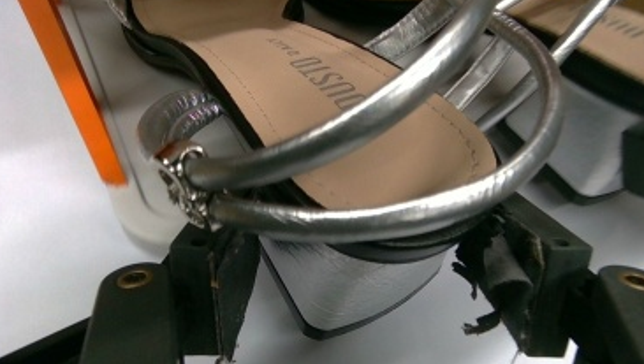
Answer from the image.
Distance of point <294, 327> relative to point <143, 64> in inches? Roughly is fine. 5in
Need to know the nearer one: point <108, 51> or point <294, 327>. Point <294, 327>
Which sits in front relative to the camera, point <143, 64> or point <190, 343>? Point <190, 343>
What's the camera depth reading for point <613, 255> in inches? Roughly is fine. 6in
Is point <120, 231> nearer the camera than point <124, 287>, or is it the reverse? Point <124, 287>
dist point <613, 255> to point <120, 231> in inches? Roughly is fine. 8in
